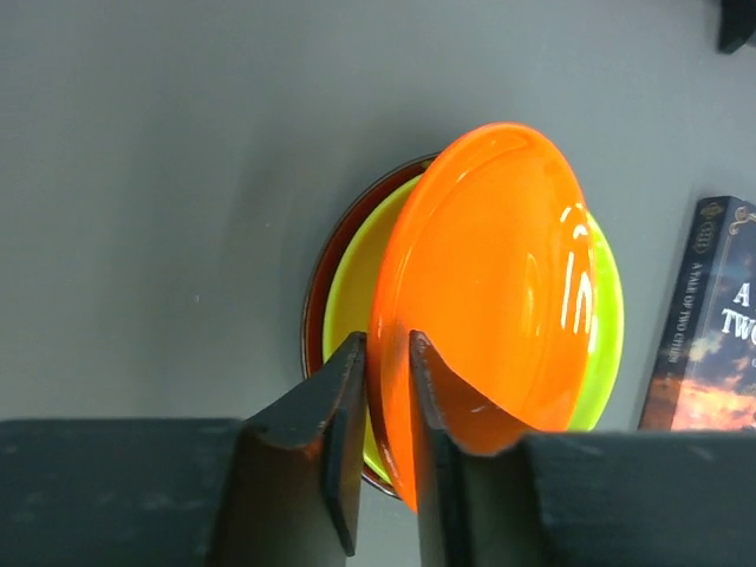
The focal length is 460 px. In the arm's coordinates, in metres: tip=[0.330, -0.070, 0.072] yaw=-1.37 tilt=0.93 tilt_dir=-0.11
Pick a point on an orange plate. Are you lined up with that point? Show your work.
Orange plate: pixel (487, 271)
Spot straight below the gripper: (386, 343)
Offset right in the image ≈ 0.046 m
Offset up in the image ≈ 0.024 m
Image right, in the arm's axes = (cos(yaw), sin(yaw)) = (cos(-1.37), sin(-1.37)) = (0.199, -0.980)
Image up, in the arm's axes = (-sin(yaw), cos(yaw)) = (0.980, 0.199)
Move = offset right × image right + offset up × image up = 0.046 × (0.199, -0.980) + 0.024 × (0.980, 0.199) = (0.033, -0.040) m
Goal = tip + move = (0.330, -0.070) + (0.033, -0.040) = (0.363, -0.110) m
Distance to move = √(0.033² + (-0.040)²) = 0.052 m
Lined up (within 0.02 m)? 0.052 ≥ 0.02, so no
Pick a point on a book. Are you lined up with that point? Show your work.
Book: pixel (702, 389)
Spot straight below the gripper: (386, 343)
Offset right in the image ≈ 0.209 m
Offset up in the image ≈ -0.041 m
Image right, in the arm's axes = (cos(yaw), sin(yaw)) = (cos(-1.37), sin(-1.37)) = (0.199, -0.980)
Image up, in the arm's axes = (-sin(yaw), cos(yaw)) = (0.980, 0.199)
Move = offset right × image right + offset up × image up = 0.209 × (0.199, -0.980) + (-0.041) × (0.980, 0.199) = (0.001, -0.213) m
Goal = tip + move = (0.330, -0.070) + (0.001, -0.213) = (0.331, -0.283) m
Distance to move = √(0.001² + (-0.213)²) = 0.213 m
Lined up (within 0.02 m)? 0.213 ≥ 0.02, so no
